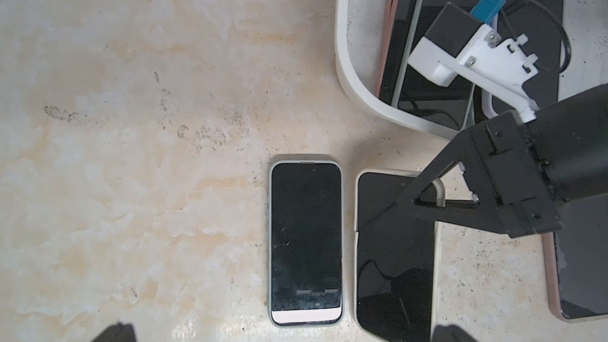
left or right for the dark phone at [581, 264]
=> right
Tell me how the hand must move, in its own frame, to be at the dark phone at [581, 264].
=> Right: 32.5 centimeters, down: 16.2 centimeters and forward: 18.5 centimeters.
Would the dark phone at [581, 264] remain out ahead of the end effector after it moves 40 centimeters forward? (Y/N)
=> N.
